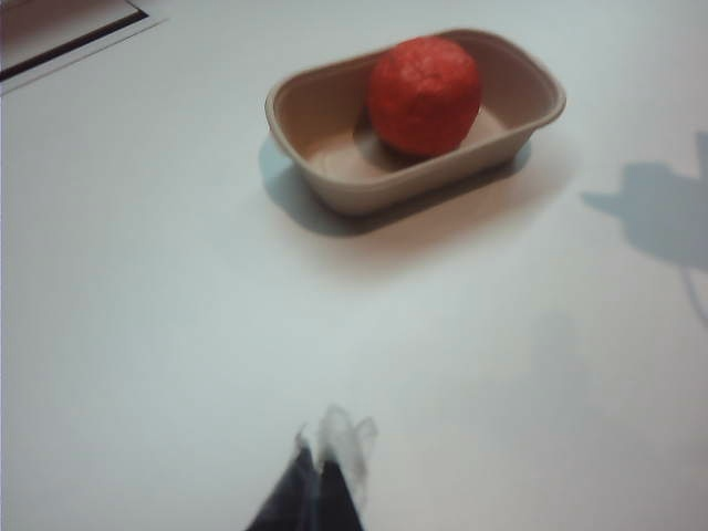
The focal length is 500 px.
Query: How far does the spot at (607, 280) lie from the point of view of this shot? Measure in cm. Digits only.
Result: 30.1
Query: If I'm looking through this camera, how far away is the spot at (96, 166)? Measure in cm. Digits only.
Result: 34.0
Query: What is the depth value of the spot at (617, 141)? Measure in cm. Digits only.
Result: 37.0
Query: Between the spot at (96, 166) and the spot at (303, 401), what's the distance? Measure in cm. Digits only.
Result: 21.9
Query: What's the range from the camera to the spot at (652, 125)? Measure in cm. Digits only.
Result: 38.1
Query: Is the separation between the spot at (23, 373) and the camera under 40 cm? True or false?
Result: true
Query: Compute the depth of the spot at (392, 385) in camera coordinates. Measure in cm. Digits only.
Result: 26.0
